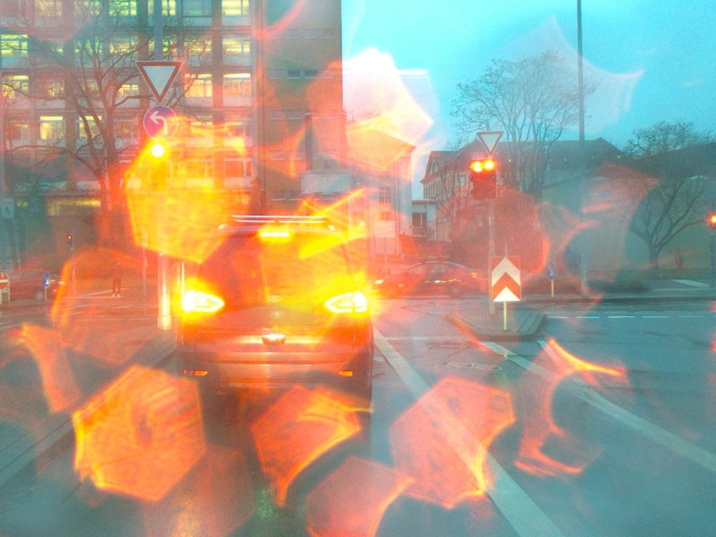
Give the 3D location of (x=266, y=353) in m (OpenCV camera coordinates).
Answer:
(-0.78, 0.70, 7.47)

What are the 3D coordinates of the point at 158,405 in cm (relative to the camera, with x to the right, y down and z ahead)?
(-170, 111, 735)

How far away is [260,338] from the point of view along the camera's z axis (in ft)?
24.5

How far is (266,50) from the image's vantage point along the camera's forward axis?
15404 millimetres

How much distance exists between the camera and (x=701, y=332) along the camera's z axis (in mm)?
14830

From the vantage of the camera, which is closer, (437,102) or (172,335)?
(172,335)

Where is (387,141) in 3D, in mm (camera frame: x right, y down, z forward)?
(622, -2600, 18541)

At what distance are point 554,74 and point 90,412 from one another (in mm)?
13278

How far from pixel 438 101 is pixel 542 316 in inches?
212

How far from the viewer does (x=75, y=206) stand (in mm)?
14856

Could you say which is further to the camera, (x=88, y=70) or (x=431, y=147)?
(x=431, y=147)

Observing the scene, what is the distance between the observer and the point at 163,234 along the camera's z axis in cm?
6682

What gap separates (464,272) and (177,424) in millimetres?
8883

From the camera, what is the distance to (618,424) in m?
14.8

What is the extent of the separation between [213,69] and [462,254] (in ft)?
17.8

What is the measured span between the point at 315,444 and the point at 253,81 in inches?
368

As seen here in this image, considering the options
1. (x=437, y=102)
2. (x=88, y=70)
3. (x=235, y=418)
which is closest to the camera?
(x=235, y=418)

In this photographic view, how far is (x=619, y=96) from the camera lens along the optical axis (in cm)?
1482

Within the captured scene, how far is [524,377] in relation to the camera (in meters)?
15.3

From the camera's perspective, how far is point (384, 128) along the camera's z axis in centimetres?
1853

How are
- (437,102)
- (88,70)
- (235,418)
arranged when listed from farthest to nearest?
(437,102)
(88,70)
(235,418)

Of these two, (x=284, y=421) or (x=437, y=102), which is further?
(x=437, y=102)

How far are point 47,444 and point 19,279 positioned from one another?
87.6ft
